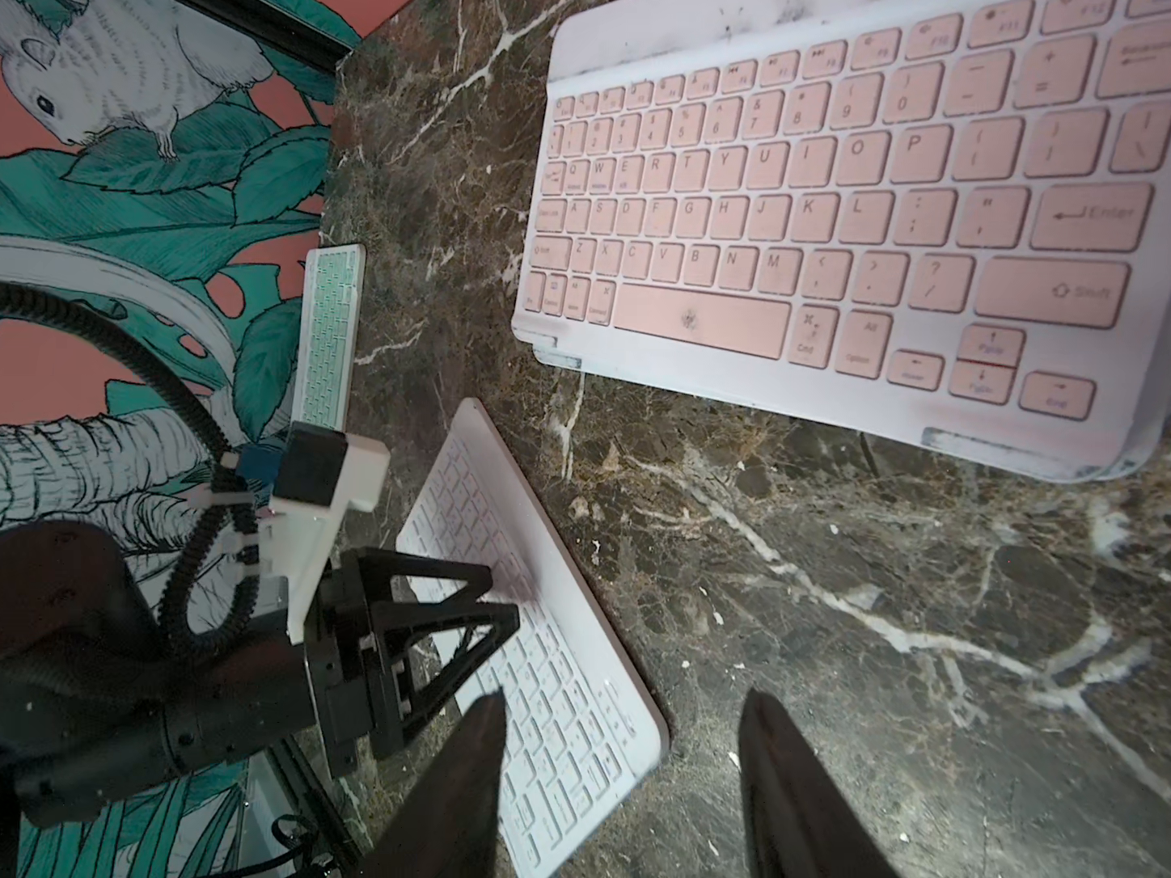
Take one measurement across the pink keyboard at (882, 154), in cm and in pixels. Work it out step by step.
Actual size ≈ 22.5 cm
Endpoints: (552, 105), (1159, 196)
Size in the image = √((1159 − 552)² + (196 − 105)²) = 614 px
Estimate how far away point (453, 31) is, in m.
0.45
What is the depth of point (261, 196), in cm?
63.2
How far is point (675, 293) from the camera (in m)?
0.21
